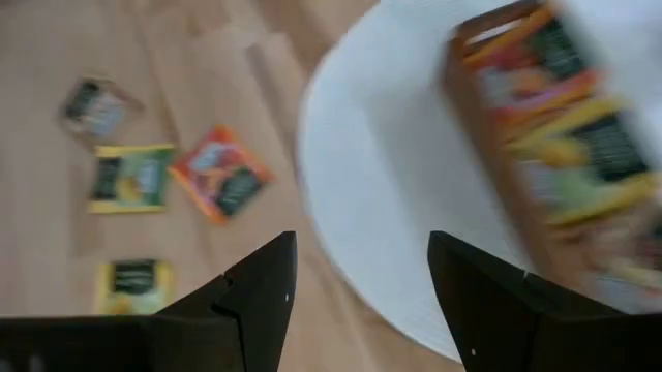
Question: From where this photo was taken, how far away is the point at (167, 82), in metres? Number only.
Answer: 0.337

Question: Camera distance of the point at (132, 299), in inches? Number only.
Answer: 10.9

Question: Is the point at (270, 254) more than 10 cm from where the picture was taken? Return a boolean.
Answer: False

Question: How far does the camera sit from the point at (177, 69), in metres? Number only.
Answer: 0.339

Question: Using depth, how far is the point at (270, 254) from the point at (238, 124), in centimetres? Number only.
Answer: 25.3

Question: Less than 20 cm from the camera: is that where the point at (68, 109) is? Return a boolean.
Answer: False

